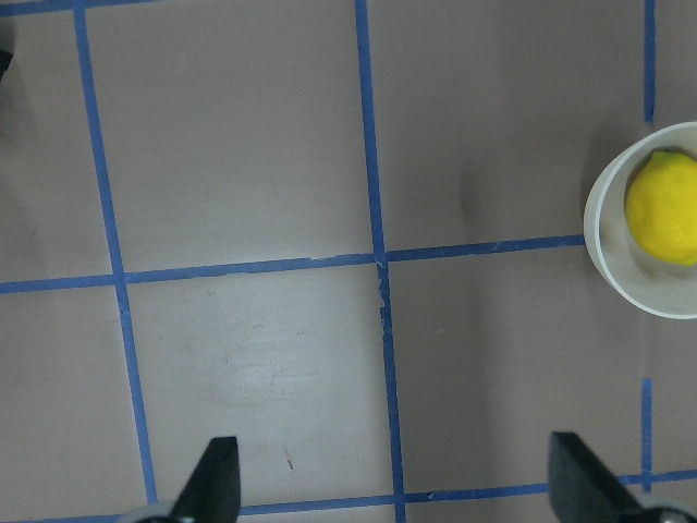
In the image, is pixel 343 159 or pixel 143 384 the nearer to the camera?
pixel 343 159

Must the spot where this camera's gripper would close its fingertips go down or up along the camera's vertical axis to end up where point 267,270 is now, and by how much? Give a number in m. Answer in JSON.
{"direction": "up", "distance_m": 0.049}

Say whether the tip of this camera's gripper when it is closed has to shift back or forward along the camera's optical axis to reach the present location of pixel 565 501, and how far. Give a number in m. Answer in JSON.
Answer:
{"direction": "back", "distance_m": 0.028}

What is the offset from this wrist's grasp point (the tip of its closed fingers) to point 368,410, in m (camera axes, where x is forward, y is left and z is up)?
(0.318, -0.003, -0.084)

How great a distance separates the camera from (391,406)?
47.7 centimetres

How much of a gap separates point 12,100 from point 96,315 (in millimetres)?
202

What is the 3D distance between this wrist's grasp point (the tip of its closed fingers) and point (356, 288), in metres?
0.302

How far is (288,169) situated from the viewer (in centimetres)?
44.5

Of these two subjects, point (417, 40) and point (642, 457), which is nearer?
point (417, 40)

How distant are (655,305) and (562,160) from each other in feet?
0.469

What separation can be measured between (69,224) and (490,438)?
0.438m

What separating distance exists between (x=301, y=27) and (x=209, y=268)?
22.5 centimetres

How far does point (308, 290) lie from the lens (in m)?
0.461

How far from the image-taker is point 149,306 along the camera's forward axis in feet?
1.524

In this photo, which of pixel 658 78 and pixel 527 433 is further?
pixel 527 433

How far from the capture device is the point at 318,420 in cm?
48.0

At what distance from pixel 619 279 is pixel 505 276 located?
10.1cm

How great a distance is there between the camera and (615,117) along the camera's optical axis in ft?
1.434

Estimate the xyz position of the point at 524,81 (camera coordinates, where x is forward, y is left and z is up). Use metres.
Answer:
(0.433, -0.147, 0.154)

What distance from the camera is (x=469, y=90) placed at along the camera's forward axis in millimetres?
434

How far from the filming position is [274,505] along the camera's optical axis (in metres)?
0.493

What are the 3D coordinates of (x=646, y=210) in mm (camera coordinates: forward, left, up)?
(403, -235, 40)

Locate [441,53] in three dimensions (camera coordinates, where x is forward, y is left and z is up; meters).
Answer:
(0.430, -0.075, 0.176)

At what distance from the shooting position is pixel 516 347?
1.536ft

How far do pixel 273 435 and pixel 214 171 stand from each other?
25.3cm
